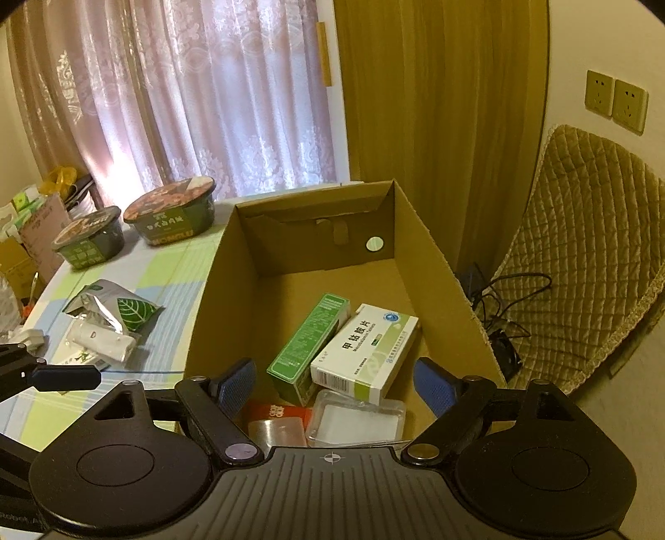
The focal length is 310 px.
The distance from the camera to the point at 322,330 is 12.1 in.
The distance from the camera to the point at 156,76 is 40.9 in.
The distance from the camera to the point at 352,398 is 11.5 in.
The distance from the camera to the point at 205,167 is 56.0 in.
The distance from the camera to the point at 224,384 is 4.1 in.
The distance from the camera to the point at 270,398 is 12.5 in.
